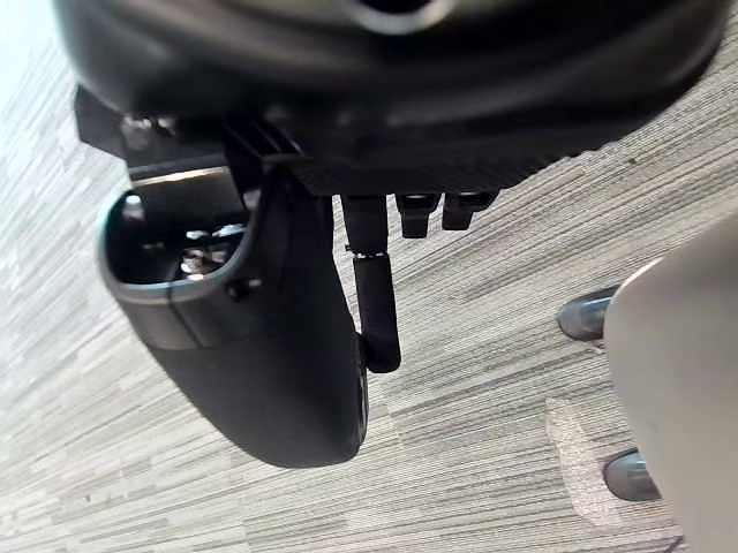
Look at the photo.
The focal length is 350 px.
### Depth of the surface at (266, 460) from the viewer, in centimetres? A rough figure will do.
Roughly 8 centimetres.

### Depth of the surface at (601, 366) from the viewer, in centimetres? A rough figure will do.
Roughly 50 centimetres.

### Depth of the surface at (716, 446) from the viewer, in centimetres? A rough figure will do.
Roughly 18 centimetres.

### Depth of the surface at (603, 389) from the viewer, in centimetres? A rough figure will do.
Roughly 50 centimetres.

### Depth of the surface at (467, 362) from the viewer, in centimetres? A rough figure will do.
Roughly 58 centimetres.

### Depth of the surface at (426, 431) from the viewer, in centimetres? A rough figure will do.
Roughly 61 centimetres.

